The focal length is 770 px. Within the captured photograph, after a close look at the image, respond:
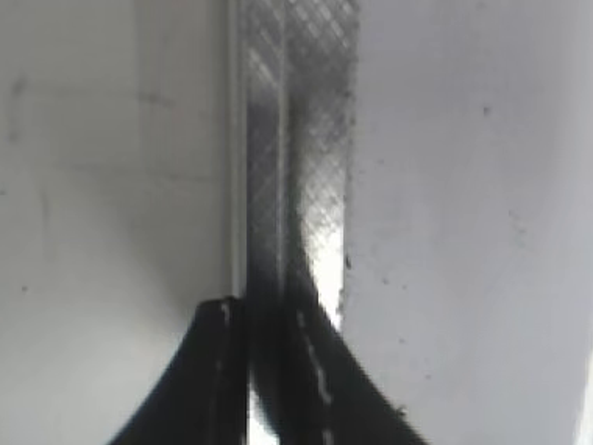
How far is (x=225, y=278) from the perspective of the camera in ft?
0.407

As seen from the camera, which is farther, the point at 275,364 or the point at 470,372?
the point at 470,372

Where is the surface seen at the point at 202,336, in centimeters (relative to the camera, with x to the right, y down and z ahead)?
(-1.3, 1.5, 10.6)

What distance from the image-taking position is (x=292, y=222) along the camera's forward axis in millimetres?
116

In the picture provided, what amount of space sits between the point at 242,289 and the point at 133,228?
0.019m

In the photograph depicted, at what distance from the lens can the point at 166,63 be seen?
4.20 inches

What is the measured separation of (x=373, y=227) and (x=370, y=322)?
0.057ft

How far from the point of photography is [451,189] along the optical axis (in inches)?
4.80

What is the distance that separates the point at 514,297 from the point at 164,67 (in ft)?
0.232

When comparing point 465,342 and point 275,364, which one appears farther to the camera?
point 465,342

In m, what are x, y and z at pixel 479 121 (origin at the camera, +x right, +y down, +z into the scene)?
(0.028, -0.015, 0.118)

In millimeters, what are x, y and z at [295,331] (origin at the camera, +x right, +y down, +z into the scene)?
(0, 15, 106)

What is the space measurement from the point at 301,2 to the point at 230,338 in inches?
1.84

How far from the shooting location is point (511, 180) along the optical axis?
0.125 meters

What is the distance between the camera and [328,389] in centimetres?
9.2

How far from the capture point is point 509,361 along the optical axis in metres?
0.142

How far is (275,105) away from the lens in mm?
108

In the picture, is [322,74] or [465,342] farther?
[465,342]

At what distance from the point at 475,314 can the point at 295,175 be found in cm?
4.2

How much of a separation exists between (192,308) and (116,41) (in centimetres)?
4.5

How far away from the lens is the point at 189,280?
123mm
